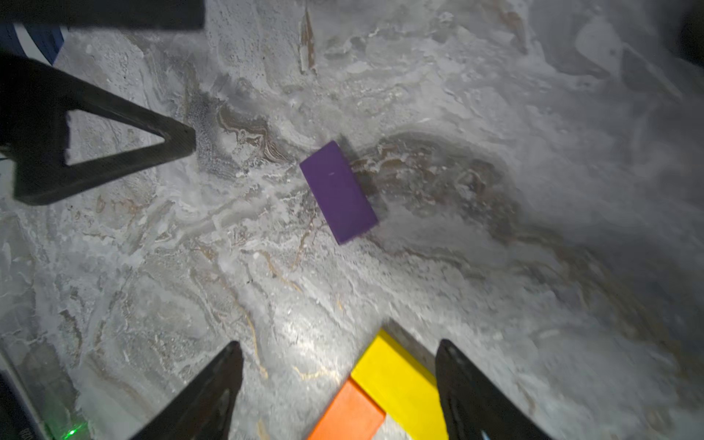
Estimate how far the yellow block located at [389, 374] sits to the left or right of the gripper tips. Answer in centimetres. For the yellow block located at [389, 374]: 2.7 centimetres to the right.
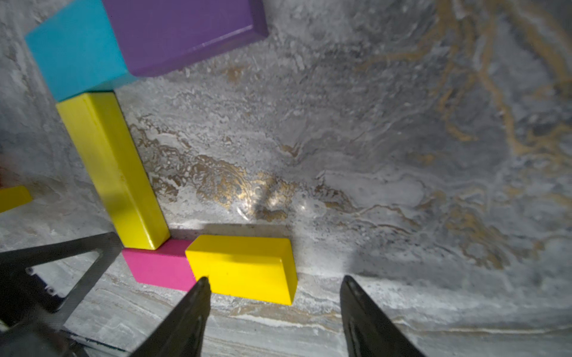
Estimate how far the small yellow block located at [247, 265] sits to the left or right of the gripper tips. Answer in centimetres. For the small yellow block located at [247, 265]: 1.6 centimetres to the left.
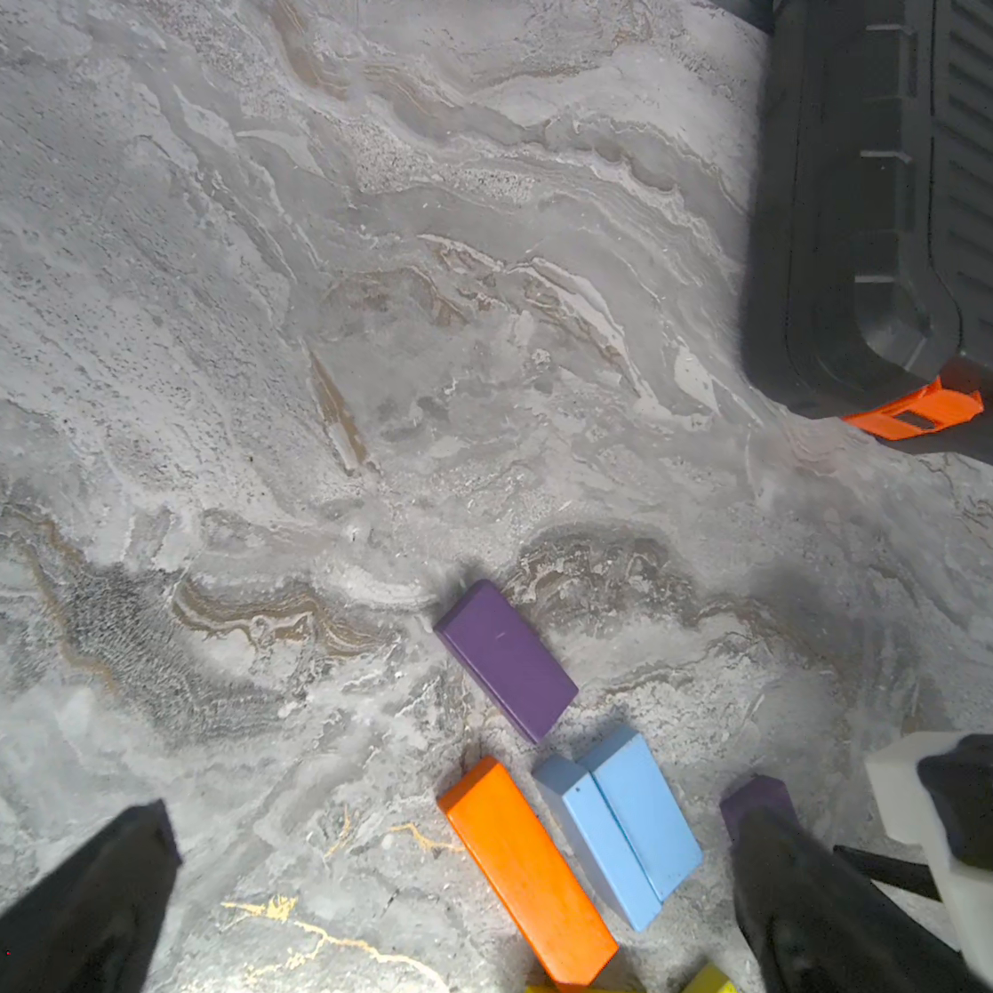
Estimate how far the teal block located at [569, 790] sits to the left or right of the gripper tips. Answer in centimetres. For the teal block located at [569, 790]: 4.5 centimetres to the right.
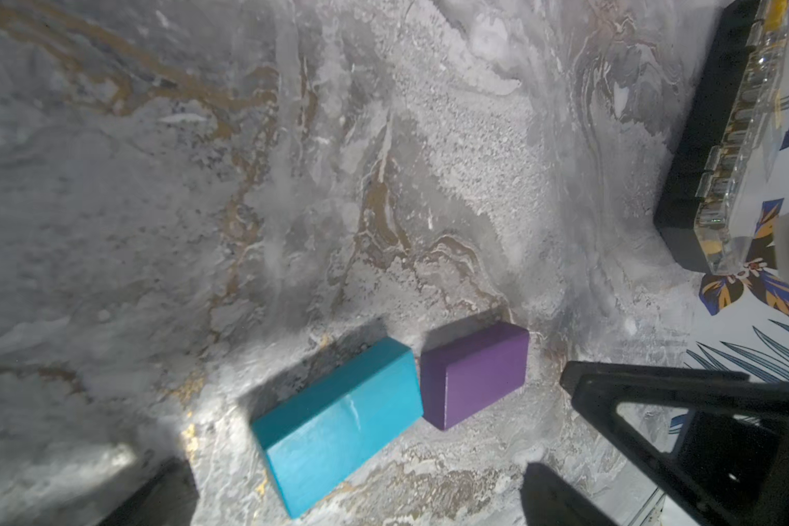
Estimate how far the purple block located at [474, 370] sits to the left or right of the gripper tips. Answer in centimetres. For the purple block located at [474, 370]: 5.0 centimetres to the right.
